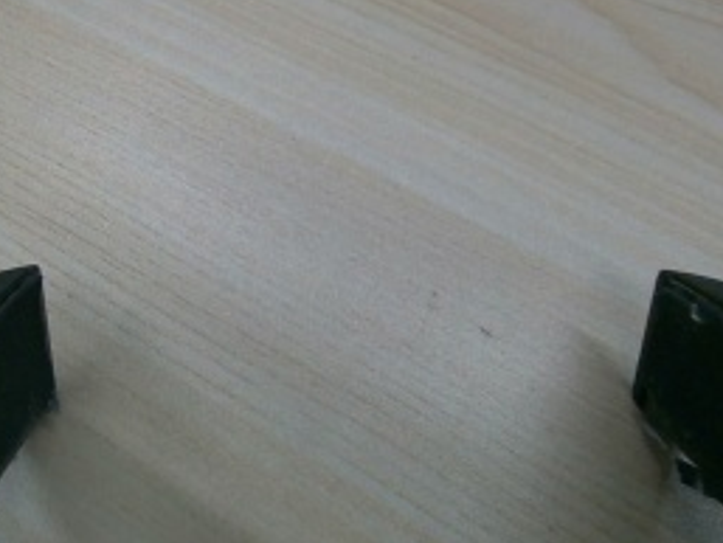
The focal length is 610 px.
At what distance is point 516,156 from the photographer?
4.83 inches

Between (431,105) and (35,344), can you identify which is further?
(431,105)

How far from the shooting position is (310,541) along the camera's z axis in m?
0.09

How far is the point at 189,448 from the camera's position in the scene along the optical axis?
0.303 feet

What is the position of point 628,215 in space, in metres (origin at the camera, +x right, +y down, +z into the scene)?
(0.049, -0.011, 0.119)

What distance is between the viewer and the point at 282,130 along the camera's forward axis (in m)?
0.12

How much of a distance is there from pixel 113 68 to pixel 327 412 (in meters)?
0.08

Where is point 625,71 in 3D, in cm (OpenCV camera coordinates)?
(5.5, -4.2, 13.5)

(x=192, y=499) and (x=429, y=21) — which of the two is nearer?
(x=192, y=499)

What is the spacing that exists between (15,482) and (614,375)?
0.314 ft

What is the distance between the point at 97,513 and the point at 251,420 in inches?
1.03

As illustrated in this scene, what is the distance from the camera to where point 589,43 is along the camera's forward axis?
0.452 feet

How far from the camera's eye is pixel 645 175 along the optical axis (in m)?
0.12

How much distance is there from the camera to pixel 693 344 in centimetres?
8.1

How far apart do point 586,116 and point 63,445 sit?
0.376 feet

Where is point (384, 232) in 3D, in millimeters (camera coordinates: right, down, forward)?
(4, -7, 112)

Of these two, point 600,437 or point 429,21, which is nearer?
point 600,437

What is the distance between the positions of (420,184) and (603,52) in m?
0.06

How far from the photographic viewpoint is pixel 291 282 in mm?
106

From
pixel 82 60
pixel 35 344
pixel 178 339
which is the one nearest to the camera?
pixel 35 344

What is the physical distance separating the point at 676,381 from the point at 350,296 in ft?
0.16

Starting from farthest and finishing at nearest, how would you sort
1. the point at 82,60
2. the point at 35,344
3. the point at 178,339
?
the point at 82,60
the point at 178,339
the point at 35,344

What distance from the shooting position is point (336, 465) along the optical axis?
0.09 meters
